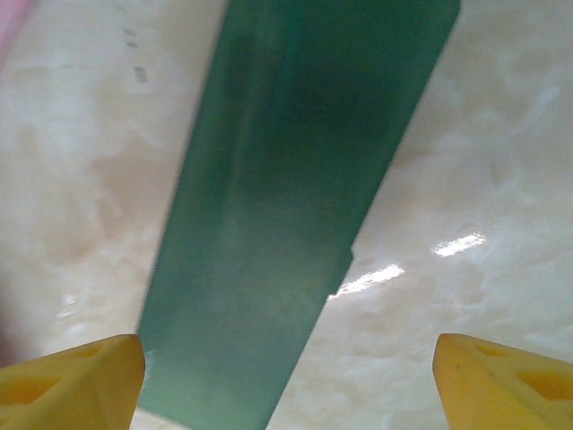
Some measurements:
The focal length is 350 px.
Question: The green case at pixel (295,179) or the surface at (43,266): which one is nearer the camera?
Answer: Closer: the green case at pixel (295,179)

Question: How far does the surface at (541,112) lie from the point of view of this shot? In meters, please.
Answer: Approximately 0.126 m.

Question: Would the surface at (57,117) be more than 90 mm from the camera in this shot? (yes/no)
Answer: yes

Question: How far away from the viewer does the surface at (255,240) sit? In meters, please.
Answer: It's about 0.133 m away.

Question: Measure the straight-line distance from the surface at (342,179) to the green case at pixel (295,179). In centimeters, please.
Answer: They're about 1.6 cm apart.

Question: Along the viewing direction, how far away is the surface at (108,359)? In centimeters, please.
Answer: 7.7 cm.

